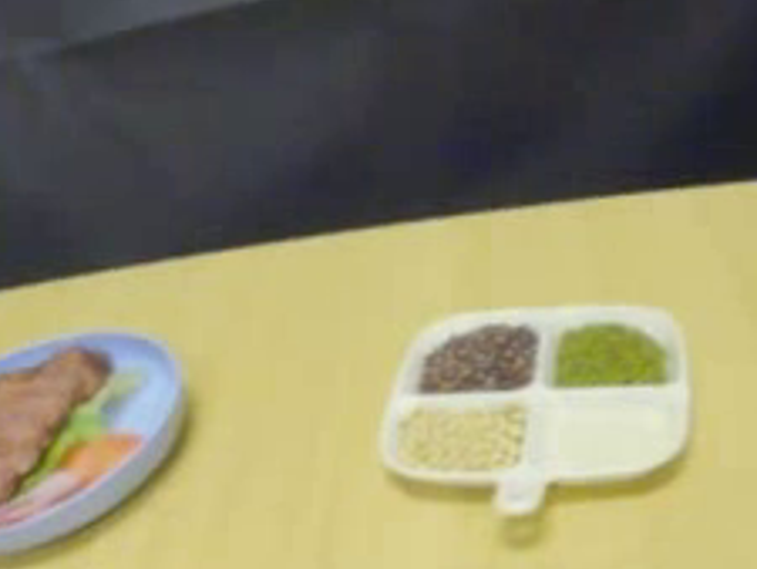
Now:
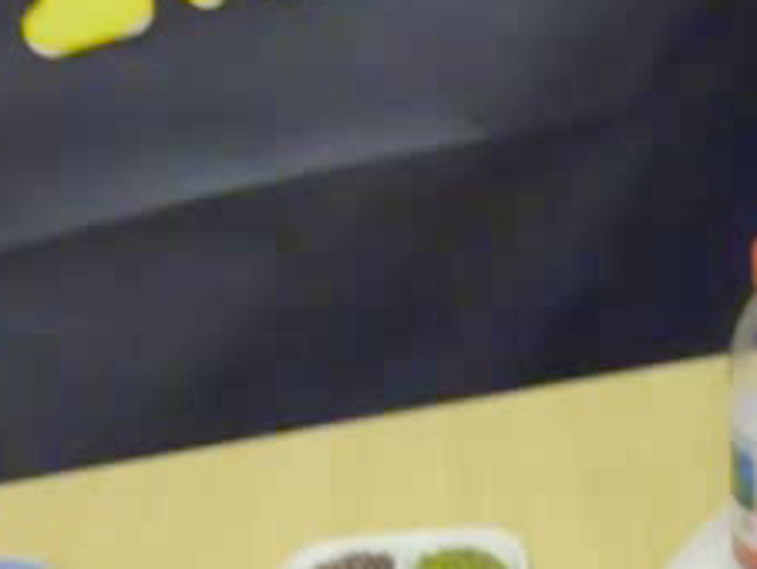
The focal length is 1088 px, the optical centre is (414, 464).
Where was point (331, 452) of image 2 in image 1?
[457, 239]
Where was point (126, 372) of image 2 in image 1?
[230, 171]
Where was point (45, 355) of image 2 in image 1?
[145, 152]
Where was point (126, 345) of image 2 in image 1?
[232, 143]
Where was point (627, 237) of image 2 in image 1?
out of view
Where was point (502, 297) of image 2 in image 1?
[629, 112]
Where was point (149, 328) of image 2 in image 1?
[258, 126]
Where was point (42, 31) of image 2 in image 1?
out of view
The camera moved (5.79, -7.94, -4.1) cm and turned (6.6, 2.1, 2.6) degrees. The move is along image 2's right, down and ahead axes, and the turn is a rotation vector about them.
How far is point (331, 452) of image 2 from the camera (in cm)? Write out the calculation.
In image 1: (457, 239)
Lens distortion: too large to triangulate
Depth: about 81.1 cm
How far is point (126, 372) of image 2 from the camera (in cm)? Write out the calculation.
In image 1: (230, 171)
Lens distortion: too large to triangulate
Depth: about 95.0 cm
